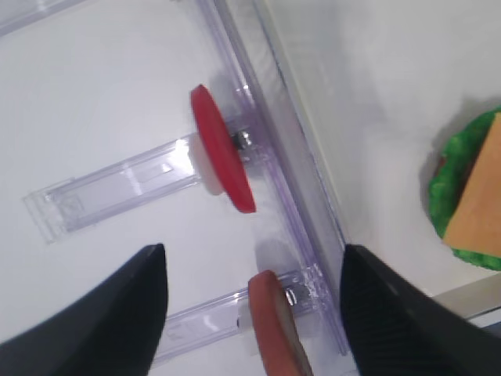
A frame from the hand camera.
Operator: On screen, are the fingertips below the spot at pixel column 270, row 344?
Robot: No.
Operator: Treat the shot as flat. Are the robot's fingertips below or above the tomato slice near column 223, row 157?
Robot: Below.
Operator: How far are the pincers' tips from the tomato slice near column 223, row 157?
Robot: 79 mm.
